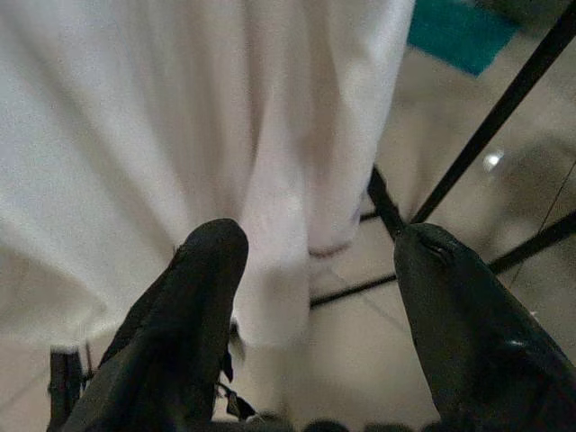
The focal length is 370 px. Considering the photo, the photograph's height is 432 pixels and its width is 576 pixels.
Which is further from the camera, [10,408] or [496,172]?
[496,172]

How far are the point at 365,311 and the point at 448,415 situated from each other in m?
0.634

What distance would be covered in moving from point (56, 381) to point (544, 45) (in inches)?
32.10

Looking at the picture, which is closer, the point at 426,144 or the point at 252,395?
the point at 252,395

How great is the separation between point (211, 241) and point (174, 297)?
0.022m

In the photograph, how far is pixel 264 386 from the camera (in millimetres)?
603

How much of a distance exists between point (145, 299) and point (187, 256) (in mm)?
13

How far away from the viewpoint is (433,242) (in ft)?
0.274

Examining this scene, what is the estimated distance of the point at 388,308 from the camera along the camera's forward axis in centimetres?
68.8

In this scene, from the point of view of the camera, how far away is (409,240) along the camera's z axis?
3.56 inches

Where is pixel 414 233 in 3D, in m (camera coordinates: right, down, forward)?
(0.030, 0.005, 0.091)

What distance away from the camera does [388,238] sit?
763 mm

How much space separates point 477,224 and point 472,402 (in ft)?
2.778

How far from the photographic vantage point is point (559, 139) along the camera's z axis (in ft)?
3.055

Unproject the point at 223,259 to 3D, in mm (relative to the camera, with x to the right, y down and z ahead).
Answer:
(-16, 10, 85)

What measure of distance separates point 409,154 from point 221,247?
865 mm

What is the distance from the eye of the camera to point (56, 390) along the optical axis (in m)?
0.547

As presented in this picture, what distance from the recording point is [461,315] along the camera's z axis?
2.70 inches

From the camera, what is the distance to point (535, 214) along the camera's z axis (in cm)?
84.1

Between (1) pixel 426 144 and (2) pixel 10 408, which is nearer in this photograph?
(2) pixel 10 408

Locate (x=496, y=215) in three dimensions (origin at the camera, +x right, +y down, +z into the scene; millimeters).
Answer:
(461, 3, 834)
